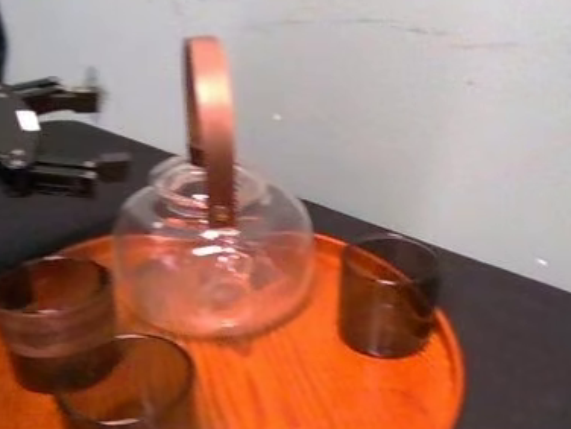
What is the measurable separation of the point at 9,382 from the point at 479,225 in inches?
15.05

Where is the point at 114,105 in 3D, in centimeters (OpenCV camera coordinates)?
(-23.3, -14.6, 83.8)

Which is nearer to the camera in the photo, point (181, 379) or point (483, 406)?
point (181, 379)

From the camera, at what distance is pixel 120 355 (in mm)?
318

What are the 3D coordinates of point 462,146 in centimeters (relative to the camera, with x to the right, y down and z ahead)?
(14.8, -5.6, 50.7)

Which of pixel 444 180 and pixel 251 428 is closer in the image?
pixel 251 428

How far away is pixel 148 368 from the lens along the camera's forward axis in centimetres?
30.8

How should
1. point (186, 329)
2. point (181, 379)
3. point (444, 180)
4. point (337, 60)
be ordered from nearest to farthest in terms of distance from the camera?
1. point (181, 379)
2. point (186, 329)
3. point (444, 180)
4. point (337, 60)

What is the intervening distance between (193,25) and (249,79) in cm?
9.8

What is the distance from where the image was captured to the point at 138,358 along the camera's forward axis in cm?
30.6

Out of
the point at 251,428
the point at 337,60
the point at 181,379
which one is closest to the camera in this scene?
the point at 181,379

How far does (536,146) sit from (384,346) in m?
0.21

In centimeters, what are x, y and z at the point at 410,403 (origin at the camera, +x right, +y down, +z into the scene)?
(7.3, 11.1, 34.0)

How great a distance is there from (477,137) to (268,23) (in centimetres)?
24.4

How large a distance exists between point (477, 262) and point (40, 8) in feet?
2.37

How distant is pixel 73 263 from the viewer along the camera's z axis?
1.261ft

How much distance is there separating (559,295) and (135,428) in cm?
34.9

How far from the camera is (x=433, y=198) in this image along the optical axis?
1.766 ft

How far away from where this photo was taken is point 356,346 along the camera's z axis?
386 mm

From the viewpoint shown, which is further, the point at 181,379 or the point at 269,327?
the point at 269,327

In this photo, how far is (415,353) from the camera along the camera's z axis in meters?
0.38

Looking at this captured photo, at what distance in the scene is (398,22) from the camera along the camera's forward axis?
517 millimetres

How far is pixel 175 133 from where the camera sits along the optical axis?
765 millimetres
